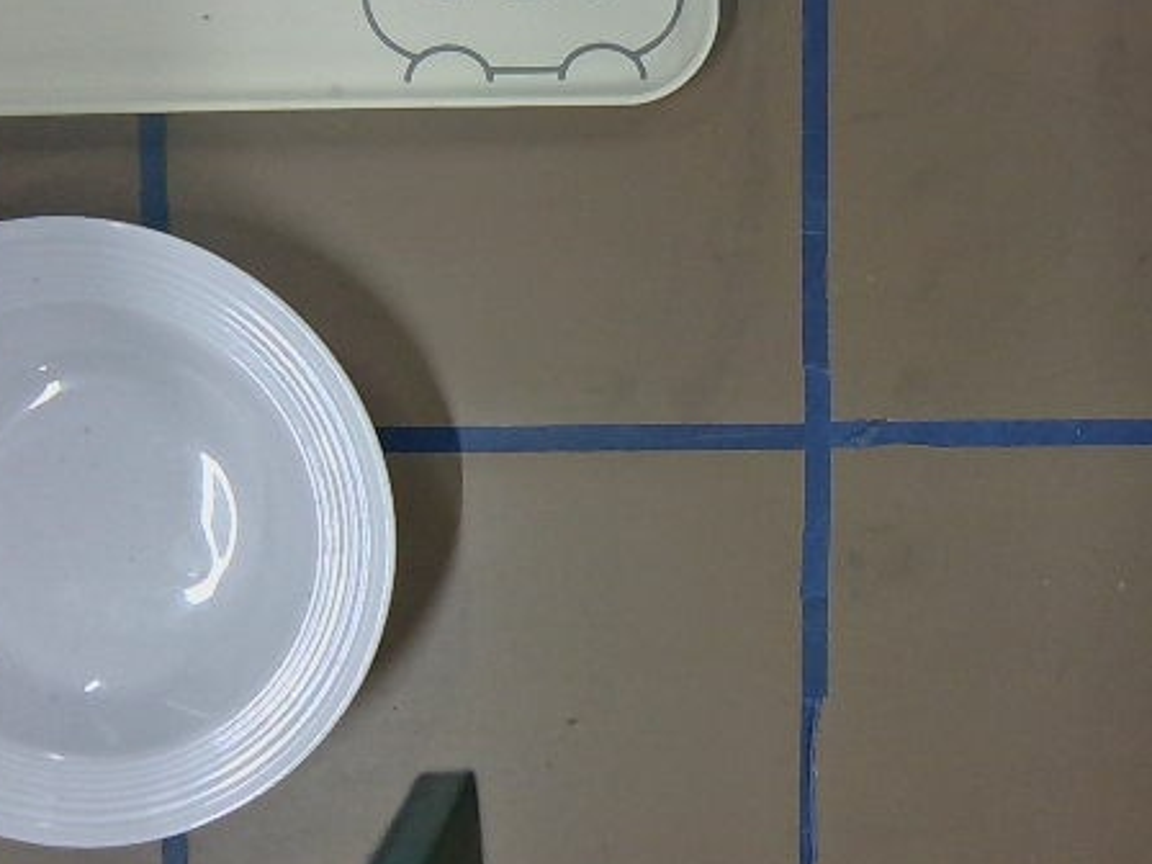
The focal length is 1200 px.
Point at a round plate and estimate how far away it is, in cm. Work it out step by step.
Location: (99, 528)
Edges: (158, 232), (158, 839)
Apparent size = 839 − 232 = 607 px
Real size ≈ 22.2 cm
Depth = focal length × real size ÷ apparent size = 1200 × 22.2 ÷ 607 = 43.9 cm
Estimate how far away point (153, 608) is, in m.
0.452
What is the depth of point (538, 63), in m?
0.443
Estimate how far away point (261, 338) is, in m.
0.421
